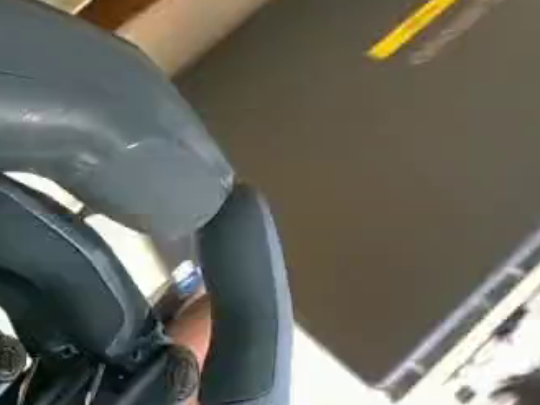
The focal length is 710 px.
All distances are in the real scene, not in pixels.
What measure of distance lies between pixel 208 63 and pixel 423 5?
124mm

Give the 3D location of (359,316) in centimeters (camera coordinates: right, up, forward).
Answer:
(3.6, -4.6, 28.7)

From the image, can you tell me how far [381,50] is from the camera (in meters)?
0.386

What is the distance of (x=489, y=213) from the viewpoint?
300mm

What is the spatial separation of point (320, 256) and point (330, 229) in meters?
0.014

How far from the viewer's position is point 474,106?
340 mm

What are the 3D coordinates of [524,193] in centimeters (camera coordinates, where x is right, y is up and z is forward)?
(10.3, 0.3, 30.0)

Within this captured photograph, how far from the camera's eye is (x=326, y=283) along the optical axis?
0.993 ft

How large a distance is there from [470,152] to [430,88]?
48 mm

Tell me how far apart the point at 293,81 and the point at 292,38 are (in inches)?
1.40

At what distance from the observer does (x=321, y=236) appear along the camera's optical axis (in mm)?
320

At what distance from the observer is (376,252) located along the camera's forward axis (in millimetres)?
305

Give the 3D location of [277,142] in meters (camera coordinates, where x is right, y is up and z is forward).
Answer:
(0.003, 0.030, 0.367)

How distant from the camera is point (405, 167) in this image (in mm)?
330

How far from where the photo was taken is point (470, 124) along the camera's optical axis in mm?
333

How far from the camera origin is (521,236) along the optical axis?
0.943 ft
